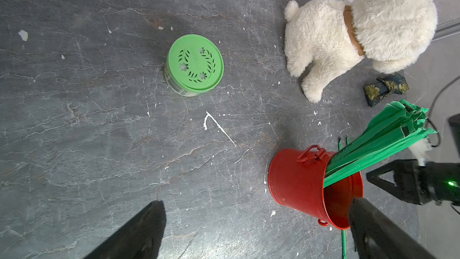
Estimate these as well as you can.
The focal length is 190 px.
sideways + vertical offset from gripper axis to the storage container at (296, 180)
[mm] In the tool frame, pointing the fingers straight at the storage container at (296, 180) calls for a shift of 55 millimeters to the right and 129 millimeters down.
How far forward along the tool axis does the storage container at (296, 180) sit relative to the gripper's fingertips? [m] 0.14 meters from the fingertips.
